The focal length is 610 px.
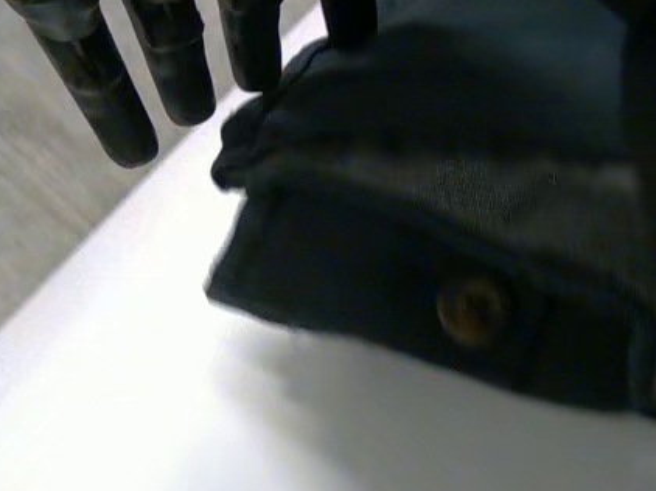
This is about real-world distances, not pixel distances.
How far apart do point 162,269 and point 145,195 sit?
189mm

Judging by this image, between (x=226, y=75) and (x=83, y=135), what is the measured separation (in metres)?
0.151

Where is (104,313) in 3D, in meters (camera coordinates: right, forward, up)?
(-0.133, 0.369, -0.041)

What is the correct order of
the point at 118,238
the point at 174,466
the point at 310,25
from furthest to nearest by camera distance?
1. the point at 310,25
2. the point at 118,238
3. the point at 174,466

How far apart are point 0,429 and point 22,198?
0.822 feet

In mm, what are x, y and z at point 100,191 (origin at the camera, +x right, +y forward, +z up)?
(-205, 568, 48)

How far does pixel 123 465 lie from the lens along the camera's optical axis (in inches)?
9.03

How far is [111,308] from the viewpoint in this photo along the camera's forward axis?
0.370m

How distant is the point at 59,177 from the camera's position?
0.549m

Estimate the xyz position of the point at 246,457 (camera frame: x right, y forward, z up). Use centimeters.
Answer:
(-2.6, 19.4, -6.9)

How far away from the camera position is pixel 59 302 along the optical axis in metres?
0.460

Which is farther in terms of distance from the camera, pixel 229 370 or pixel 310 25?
pixel 310 25

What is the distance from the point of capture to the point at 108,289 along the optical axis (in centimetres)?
39.9

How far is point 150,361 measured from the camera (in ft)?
0.918

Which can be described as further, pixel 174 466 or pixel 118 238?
pixel 118 238

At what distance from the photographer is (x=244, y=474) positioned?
0.189 m

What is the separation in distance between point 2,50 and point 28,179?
0.104 metres

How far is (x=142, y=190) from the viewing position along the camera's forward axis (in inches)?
21.95

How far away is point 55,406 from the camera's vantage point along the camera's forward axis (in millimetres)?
314

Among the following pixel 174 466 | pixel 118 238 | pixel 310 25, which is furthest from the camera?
pixel 310 25

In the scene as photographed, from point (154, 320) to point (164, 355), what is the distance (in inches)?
1.54

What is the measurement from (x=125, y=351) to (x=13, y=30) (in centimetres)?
35.0
